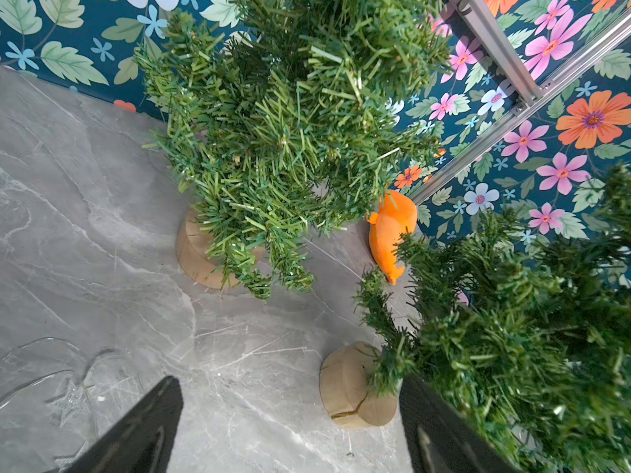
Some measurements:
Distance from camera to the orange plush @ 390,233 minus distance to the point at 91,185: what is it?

289 mm

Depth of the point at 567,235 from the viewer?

669 mm

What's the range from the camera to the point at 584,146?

660 mm

